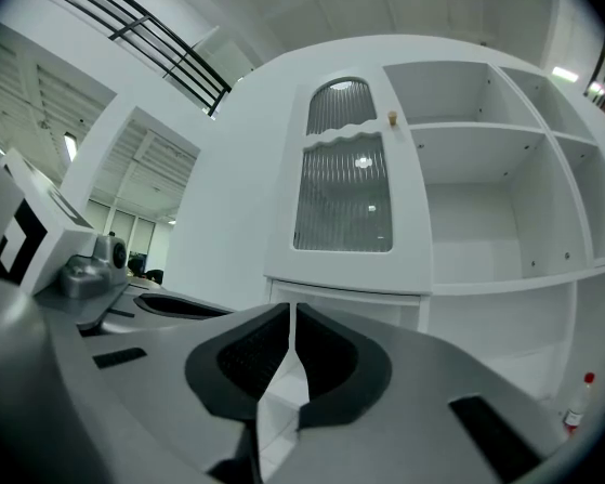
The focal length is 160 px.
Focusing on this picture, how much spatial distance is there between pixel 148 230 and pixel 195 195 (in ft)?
18.404

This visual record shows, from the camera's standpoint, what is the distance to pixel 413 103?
0.417m

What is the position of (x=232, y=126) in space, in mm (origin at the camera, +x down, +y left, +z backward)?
(-1001, 615, -1151)

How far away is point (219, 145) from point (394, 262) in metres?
1.518

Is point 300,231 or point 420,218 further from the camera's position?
point 300,231

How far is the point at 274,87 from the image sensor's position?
3.316ft

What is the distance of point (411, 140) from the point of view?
237 mm

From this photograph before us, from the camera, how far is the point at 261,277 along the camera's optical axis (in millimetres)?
643

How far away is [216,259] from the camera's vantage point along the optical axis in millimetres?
800

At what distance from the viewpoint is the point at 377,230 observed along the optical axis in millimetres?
255

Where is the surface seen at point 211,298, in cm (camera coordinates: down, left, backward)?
(29.6, 46.3, -76.1)

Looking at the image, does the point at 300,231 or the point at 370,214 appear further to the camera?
the point at 300,231

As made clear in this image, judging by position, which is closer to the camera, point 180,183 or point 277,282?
point 277,282

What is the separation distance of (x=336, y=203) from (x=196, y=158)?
191.5 cm

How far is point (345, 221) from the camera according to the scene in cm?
28.6

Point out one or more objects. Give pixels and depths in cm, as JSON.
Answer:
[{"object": "door", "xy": [344, 197], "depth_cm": 29.4}]

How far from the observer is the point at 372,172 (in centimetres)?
27.4

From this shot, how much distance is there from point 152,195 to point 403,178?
465.9 centimetres
